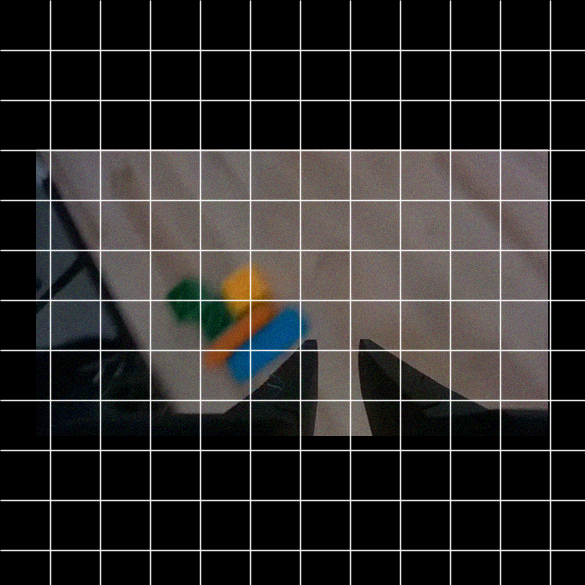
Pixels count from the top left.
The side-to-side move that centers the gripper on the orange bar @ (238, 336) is 75mm to the left.
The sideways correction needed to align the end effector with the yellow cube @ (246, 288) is 68mm to the left.
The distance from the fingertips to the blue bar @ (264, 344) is 137mm.
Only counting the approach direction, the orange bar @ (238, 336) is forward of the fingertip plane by 115mm.
